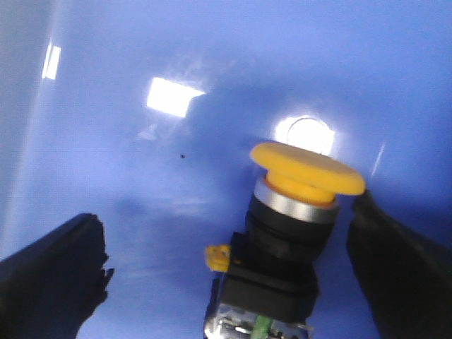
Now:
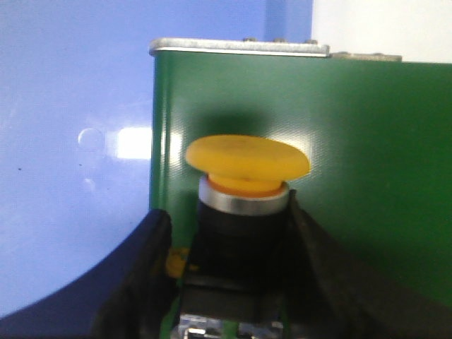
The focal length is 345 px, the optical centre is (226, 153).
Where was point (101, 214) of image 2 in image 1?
hidden
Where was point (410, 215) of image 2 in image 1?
out of view
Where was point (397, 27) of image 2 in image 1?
out of view
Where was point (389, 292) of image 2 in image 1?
on the gripper
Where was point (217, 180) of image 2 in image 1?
moved
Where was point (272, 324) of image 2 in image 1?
moved
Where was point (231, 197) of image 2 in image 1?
moved
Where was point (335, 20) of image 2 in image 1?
out of view
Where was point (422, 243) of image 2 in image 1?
out of view
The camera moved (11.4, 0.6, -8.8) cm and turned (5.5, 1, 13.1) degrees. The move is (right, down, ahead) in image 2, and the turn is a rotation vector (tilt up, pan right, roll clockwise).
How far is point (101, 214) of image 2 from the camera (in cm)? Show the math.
Same point in image 1: hidden, so can't triangulate
Estimated depth ≈ 22.5 cm
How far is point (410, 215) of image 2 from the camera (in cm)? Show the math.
Same point in image 1: out of view, so can't triangulate
Estimated depth ≈ 15.7 cm
